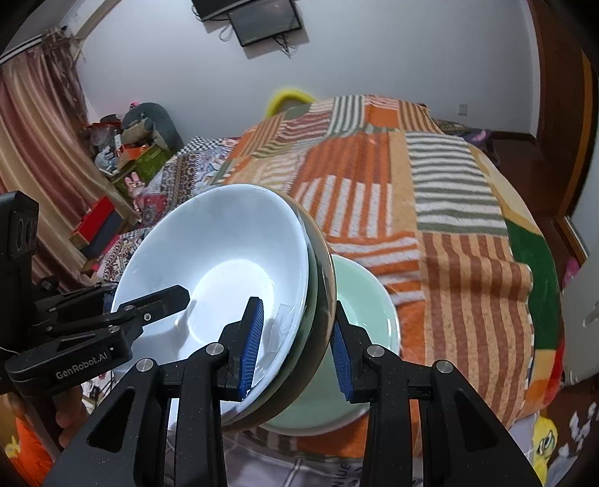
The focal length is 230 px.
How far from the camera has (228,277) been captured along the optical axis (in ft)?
0.52

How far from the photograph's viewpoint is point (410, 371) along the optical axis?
0.07m

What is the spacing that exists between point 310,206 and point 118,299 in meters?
0.26

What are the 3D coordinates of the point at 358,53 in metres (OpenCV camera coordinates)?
(0.381, -1.190, 1.074)

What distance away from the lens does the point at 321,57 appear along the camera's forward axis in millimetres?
1127

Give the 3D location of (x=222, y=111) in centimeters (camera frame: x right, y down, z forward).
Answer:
(-54.5, -95.9, 143.8)

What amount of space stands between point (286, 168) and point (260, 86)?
4.130ft

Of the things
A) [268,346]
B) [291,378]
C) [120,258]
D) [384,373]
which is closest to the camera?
[384,373]

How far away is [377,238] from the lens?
27.6cm

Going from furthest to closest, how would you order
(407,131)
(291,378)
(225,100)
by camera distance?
1. (225,100)
2. (407,131)
3. (291,378)

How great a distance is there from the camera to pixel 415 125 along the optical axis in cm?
55.0

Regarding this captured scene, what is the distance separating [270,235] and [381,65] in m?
1.59

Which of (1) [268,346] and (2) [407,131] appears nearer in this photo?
(1) [268,346]

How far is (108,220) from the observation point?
889 millimetres

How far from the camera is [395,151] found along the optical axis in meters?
0.38

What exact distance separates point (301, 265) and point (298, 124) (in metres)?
0.73

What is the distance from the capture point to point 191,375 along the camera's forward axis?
2.35 inches

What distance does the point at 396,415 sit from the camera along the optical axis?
4.6 centimetres

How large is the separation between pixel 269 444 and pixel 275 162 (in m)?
0.50

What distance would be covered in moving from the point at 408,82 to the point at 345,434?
1746 mm

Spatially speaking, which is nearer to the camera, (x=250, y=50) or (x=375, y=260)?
(x=375, y=260)

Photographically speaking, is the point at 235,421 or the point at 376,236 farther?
the point at 376,236

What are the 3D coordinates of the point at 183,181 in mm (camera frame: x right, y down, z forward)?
(-520, -281, 940)
